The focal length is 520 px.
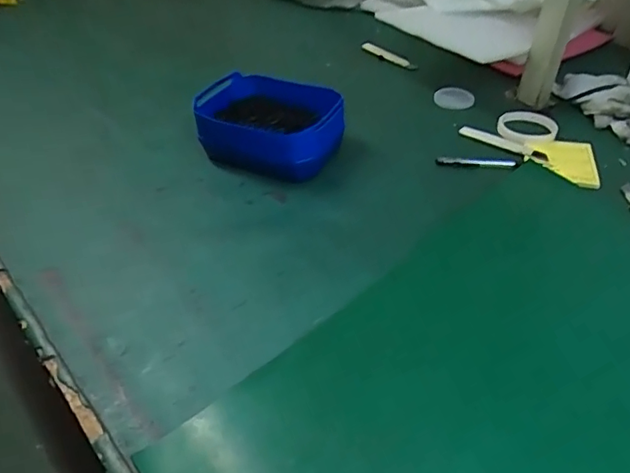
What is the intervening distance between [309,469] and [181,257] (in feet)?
1.004

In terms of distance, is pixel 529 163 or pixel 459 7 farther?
pixel 459 7

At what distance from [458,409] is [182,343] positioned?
27.6 centimetres

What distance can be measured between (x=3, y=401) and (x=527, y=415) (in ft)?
5.128

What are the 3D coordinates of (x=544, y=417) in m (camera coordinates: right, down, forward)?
(0.202, 0.160, 0.446)

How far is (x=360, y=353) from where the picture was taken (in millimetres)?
495

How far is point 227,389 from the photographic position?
48.0cm

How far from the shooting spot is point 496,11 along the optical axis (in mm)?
966

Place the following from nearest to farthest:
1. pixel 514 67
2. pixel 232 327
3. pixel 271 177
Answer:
pixel 232 327 < pixel 271 177 < pixel 514 67

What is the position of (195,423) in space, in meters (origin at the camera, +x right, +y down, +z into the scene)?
(-0.106, 0.165, 0.453)

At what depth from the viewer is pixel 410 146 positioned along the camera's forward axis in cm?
82.1

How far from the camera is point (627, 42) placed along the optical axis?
104.7 centimetres

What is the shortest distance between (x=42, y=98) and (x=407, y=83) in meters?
0.817

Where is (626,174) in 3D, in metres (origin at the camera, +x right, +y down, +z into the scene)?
(0.441, -0.088, 0.725)

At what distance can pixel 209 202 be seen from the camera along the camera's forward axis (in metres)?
0.700

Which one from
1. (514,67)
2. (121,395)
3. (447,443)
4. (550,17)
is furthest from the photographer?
(514,67)

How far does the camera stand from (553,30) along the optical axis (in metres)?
0.815

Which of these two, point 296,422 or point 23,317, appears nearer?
point 296,422

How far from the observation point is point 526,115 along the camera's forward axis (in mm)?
826

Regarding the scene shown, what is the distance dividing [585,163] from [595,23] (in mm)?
580

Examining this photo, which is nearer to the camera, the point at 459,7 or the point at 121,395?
the point at 121,395

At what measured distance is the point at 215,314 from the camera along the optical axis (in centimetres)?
55.5

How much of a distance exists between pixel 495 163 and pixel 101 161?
0.648 m
